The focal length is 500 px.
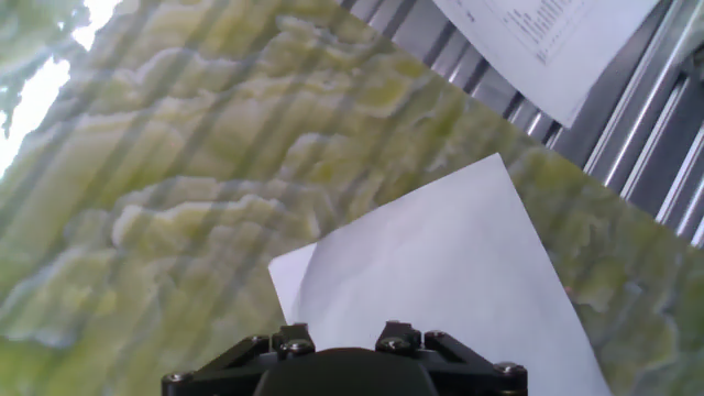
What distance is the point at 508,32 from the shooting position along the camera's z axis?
0.406 m

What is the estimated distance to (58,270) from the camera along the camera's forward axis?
1.132ft

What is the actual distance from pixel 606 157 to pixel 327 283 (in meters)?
0.254

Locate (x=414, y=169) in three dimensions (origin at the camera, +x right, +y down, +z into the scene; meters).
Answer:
(0.046, -0.018, 0.389)

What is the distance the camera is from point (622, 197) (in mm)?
415

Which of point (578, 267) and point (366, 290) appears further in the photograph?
point (578, 267)

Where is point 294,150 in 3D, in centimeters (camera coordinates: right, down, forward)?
(-4.6, -3.3, 37.6)

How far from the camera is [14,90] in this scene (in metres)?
0.349

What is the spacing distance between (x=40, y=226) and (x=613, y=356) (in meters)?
0.444

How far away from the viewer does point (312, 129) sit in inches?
14.91

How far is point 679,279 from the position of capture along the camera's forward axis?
41.7 cm

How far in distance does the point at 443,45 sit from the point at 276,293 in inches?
9.22

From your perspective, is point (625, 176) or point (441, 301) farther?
point (625, 176)

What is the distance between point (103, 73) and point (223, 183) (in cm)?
11.5

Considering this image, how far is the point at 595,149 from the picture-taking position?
1.363ft

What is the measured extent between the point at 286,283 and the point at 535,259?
0.197 m

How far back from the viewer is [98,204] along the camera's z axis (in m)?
0.352

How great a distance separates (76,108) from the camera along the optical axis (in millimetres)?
354

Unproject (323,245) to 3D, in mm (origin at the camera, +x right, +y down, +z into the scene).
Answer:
(-24, 40, 374)

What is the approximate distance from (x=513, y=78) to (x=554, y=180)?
0.295 ft
